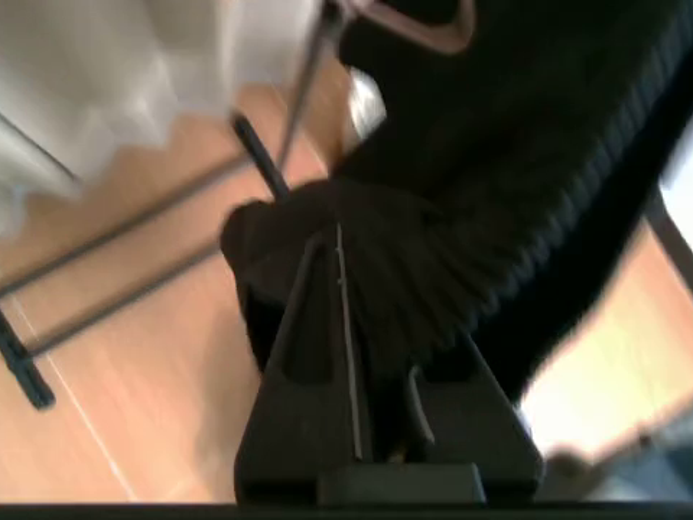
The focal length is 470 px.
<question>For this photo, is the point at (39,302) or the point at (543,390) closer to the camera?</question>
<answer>The point at (39,302)</answer>
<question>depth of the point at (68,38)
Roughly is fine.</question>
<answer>71 centimeters</answer>
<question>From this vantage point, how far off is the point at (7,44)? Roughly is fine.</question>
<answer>65 centimeters</answer>
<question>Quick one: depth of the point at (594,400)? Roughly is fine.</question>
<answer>136 centimeters</answer>
